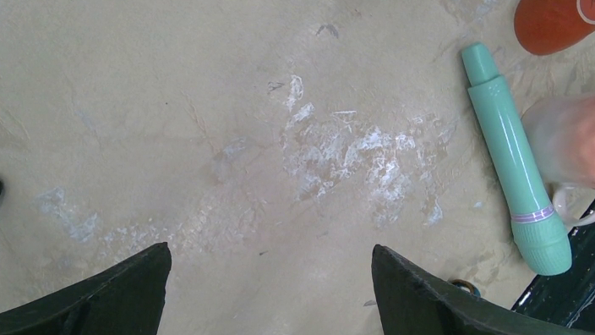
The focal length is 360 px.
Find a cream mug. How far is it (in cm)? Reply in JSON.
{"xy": [584, 129], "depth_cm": 29.2}
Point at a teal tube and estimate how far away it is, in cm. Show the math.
Pixel: (537, 224)
Opposite edges: (464, 49), (556, 274)
Span in pixels = √((556 − 464)² + (274 − 49)²) = 243 px
Real span ≈ 23.2 cm
Distance from the camera = focal length × real span ÷ span in pixels = 360 × 23.2 ÷ 243 = 34.4 cm
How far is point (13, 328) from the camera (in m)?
0.067
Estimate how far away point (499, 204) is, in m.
0.375
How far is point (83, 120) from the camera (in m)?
0.319
